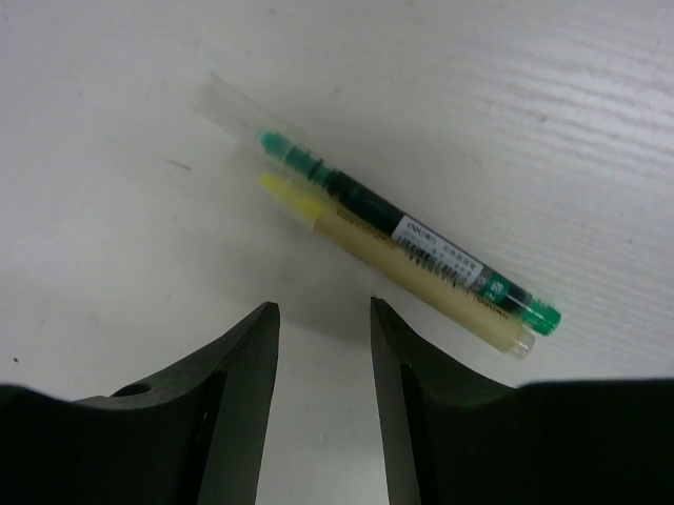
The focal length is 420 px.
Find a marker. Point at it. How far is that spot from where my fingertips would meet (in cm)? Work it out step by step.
Where the fingertips would meet: pixel (324, 309), depth ≈ 14.9 cm
Marker: pixel (455, 265), depth ≈ 13.5 cm
Forward = object depth − fingertip depth = 13.5 − 14.9 = -1.4 cm
Right of the fingertips ≈ 4.3 cm
Down from the fingertips ≈ -1.6 cm
Distance = √(forward² + right² + down²) = √((-1.4)² + 4.3² + (-1.6)²) = 4.8 cm
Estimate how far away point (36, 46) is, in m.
0.165
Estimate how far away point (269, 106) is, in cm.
14.5
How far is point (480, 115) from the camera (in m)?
0.128
